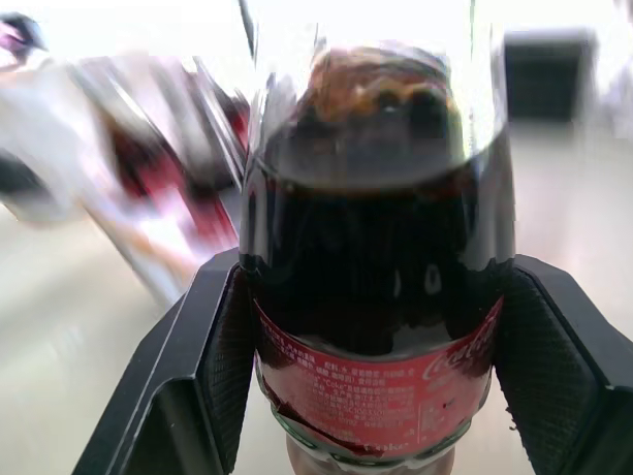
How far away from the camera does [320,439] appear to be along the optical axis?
0.242ft

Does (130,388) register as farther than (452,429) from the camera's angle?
No

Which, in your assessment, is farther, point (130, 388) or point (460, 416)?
point (460, 416)

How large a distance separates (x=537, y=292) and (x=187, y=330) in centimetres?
5.9

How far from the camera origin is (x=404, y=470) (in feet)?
0.25

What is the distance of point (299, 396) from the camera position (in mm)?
72

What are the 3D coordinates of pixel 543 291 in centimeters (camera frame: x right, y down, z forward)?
(3.9, 0.9, 7.1)

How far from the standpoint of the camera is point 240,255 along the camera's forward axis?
77 millimetres

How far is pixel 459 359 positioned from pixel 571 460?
0.02m

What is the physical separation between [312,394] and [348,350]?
1.3 centimetres

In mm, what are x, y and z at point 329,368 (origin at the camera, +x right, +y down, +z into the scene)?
(2, 21, 67)

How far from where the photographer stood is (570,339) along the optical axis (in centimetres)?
6.2

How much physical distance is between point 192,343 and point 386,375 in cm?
3.1

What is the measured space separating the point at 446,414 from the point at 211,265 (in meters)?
0.05

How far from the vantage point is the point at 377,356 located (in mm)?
64

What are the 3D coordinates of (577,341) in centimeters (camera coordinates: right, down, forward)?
(3.9, 1.6, 6.1)

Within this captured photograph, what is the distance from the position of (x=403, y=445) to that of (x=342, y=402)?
0.048 ft

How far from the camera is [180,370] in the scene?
58mm

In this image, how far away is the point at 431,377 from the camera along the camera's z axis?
6.7 centimetres

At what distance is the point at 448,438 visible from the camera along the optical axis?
7.7 cm
